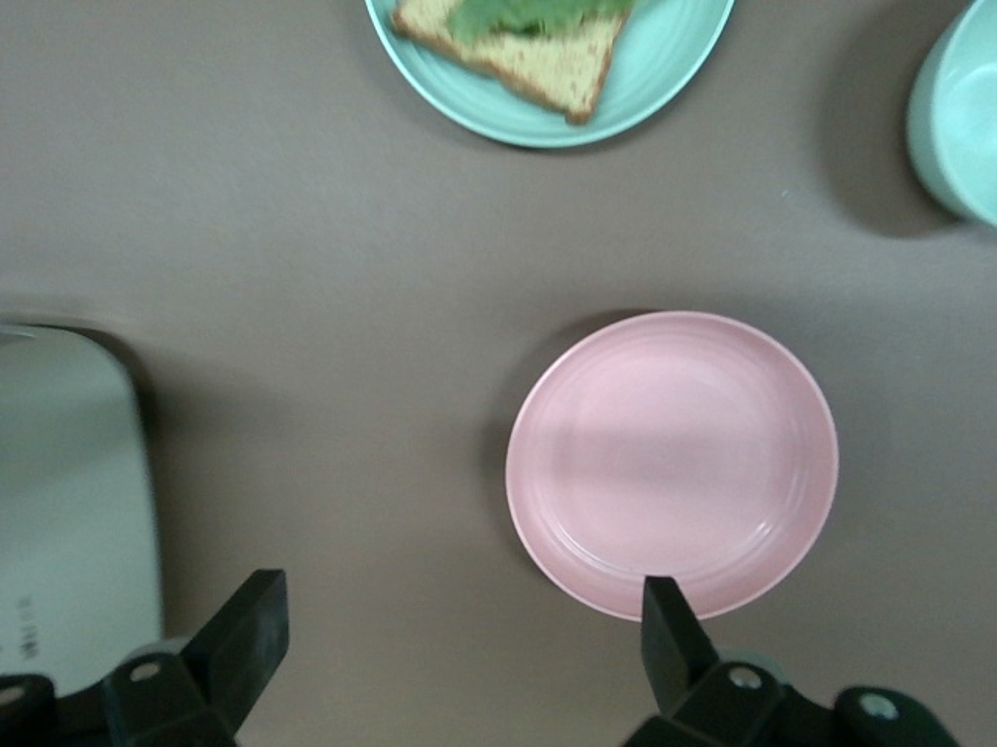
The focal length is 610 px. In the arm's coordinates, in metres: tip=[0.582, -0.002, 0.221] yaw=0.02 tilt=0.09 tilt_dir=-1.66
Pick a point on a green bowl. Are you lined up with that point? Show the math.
Green bowl: at (957, 55)
Going straight down, the gripper lands at: (490, 418)
Gap right in the picture ≈ 0.249 m
Gap up in the picture ≈ 0.199 m
Picture right, in the arm's axes = (cos(yaw), sin(yaw)) = (cos(0.02), sin(0.02)) = (1.000, 0.020)
Picture up, in the arm's axes = (-sin(yaw), cos(yaw)) = (-0.020, 1.000)
Move = gap right × picture right + gap up × picture up = 0.249 × (1.000, 0.020) + 0.199 × (-0.020, 1.000) = (0.245, 0.204) m
New position = tip + move = (0.582, -0.002) + (0.245, 0.204) = (0.827, 0.202) m
Distance to move = √(0.245² + 0.204²) = 0.319 m
Lined up (within 0.02 m)? 0.319 ≥ 0.02, so no
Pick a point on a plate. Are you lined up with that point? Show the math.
Plate: at (673, 447)
Going straight down, the gripper lands at: (490, 418)
Gap right in the picture ≈ 0.116 m
Gap up in the picture ≈ -0.020 m
Picture right, in the arm's axes = (cos(yaw), sin(yaw)) = (cos(0.02), sin(0.02)) = (1.000, 0.020)
Picture up, in the arm's axes = (-sin(yaw), cos(yaw)) = (-0.020, 1.000)
Move = gap right × picture right + gap up × picture up = 0.116 × (1.000, 0.020) + (-0.020) × (-0.020, 1.000) = (0.116, -0.018) m
New position = tip + move = (0.582, -0.002) + (0.116, -0.018) = (0.698, -0.020) m
Distance to move = √(0.116² + (-0.018)²) = 0.117 m
Lined up (within 0.02 m)? 0.117 ≥ 0.02, so no
